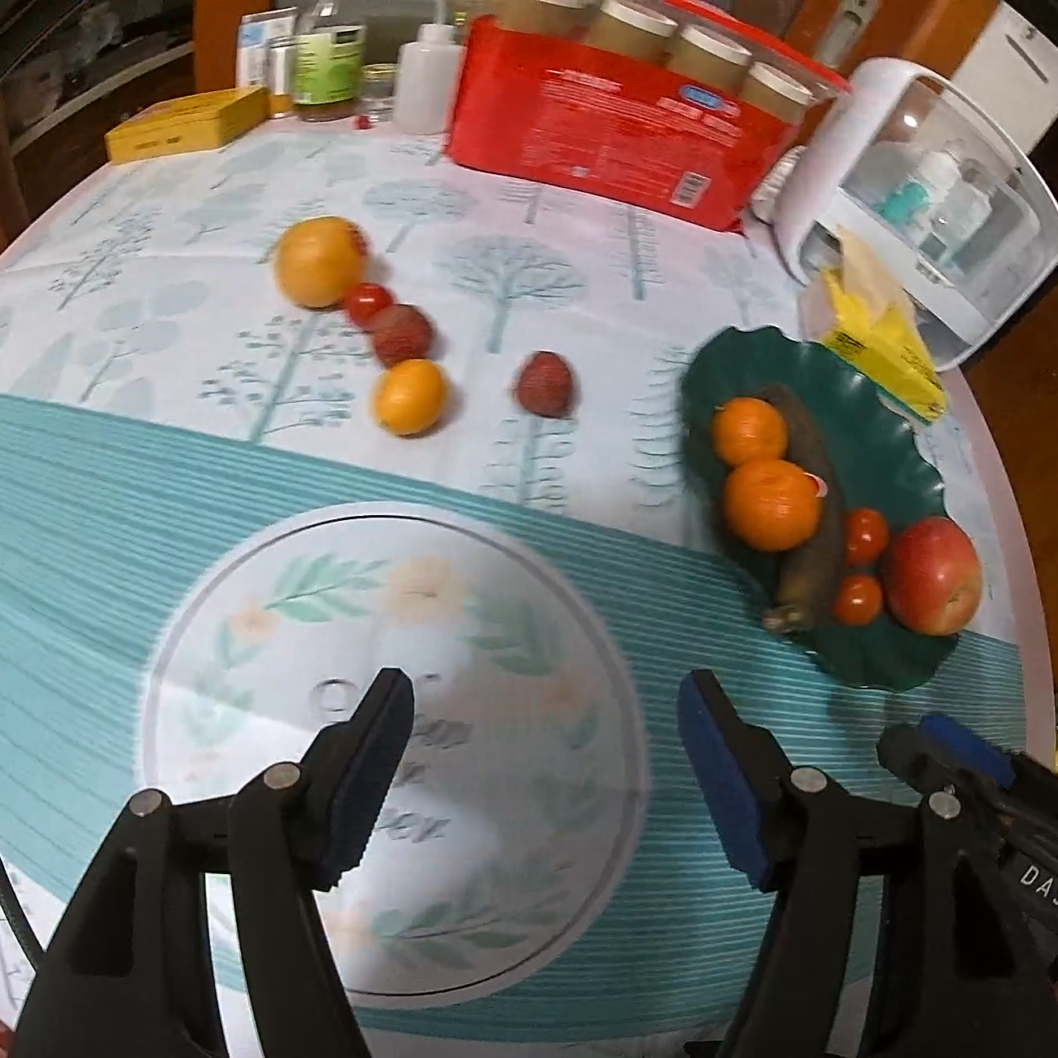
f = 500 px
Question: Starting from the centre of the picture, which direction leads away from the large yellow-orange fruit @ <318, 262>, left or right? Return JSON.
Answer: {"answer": "right"}

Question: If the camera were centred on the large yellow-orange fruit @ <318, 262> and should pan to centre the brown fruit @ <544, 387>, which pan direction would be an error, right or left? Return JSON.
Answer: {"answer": "left"}

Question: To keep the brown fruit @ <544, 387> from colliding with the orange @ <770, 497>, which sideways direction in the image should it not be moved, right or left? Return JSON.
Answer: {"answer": "right"}

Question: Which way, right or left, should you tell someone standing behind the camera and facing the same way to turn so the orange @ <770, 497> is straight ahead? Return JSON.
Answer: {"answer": "right"}

